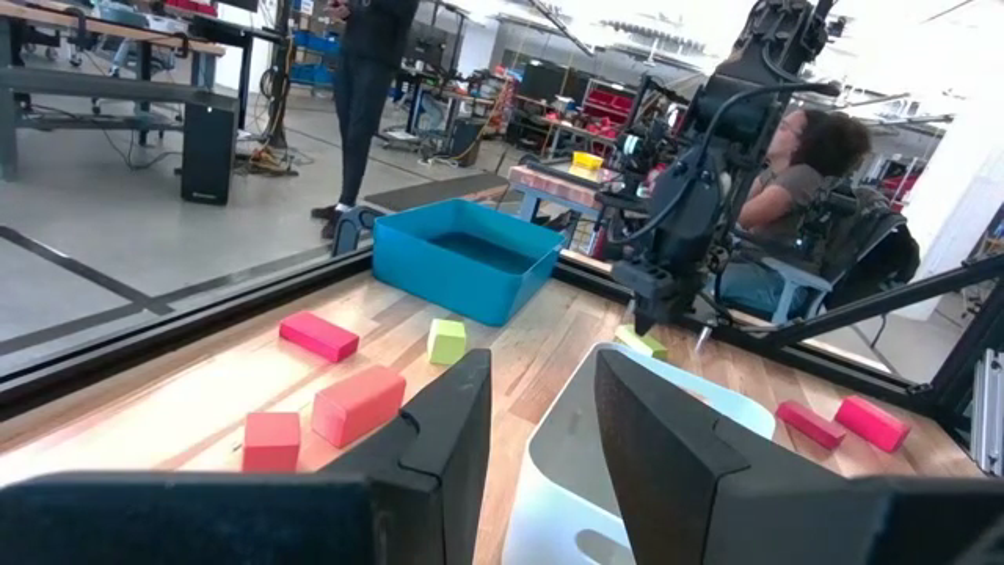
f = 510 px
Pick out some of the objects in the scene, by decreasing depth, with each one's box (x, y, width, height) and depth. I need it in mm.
1. black computer tower: [180, 104, 57, 102], 2869 mm
2. black backpack: [824, 188, 95, 121], 1833 mm
3. red block: [835, 396, 76, 56], 558 mm
4. red block: [777, 400, 69, 49], 542 mm
5. blue plastic bin: [373, 199, 190, 127], 537 mm
6. yellow-green block: [427, 319, 39, 47], 462 mm
7. red block: [279, 312, 80, 51], 432 mm
8. red block: [312, 366, 94, 83], 335 mm
9. red block: [242, 413, 59, 59], 285 mm
10. white plastic bin: [502, 342, 273, 223], 238 mm

